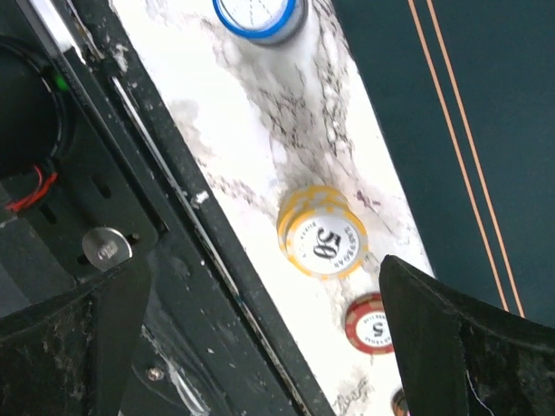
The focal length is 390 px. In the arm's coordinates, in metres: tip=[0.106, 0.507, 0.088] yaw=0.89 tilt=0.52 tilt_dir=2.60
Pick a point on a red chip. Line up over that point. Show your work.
Red chip: at (367, 329)
Spot straight below the gripper: (279, 213)
Offset right in the picture: about 0.051 m
Offset up in the picture: about -0.081 m
Picture right, in the arm's axes = (cos(yaw), sin(yaw)) = (cos(0.89), sin(0.89)) = (0.629, 0.777)
Picture up, in the arm's axes = (-sin(yaw), cos(yaw)) = (-0.777, 0.629)
Move = offset right * picture right + offset up * picture up = 0.051 * (0.629, 0.777) + (-0.081) * (-0.777, 0.629) = (0.095, -0.011) m
Target = tip + move = (0.106, 0.507) + (0.095, -0.011) = (0.201, 0.496) m
Distance to move = sqrt(0.095^2 + (-0.011)^2) = 0.096 m
Lined up to begin with (within 0.02 m)? 0.096 >= 0.02, so no
